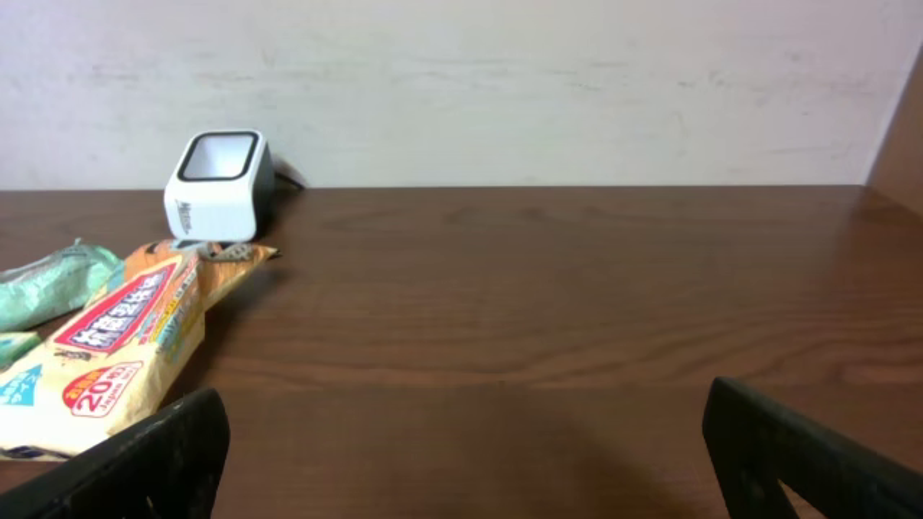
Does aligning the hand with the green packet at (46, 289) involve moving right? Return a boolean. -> False
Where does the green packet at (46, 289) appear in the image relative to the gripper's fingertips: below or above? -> Above
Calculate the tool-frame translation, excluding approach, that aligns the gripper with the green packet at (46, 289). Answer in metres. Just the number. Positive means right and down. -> [-0.330, 0.105]
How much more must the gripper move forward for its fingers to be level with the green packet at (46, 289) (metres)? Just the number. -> 0.252
